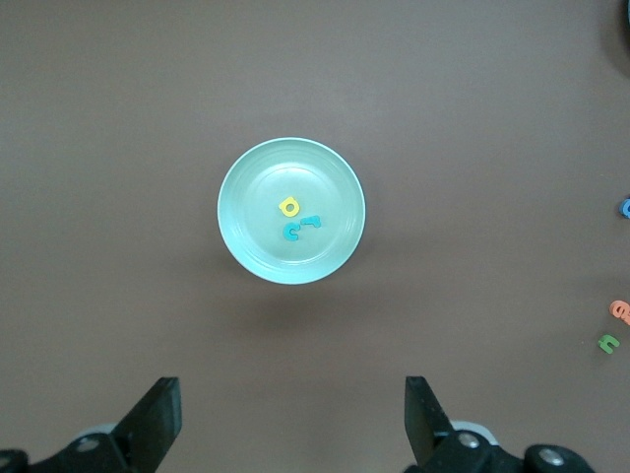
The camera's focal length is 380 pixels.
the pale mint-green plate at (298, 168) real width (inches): 7.7
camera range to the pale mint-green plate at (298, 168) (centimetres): 51.8
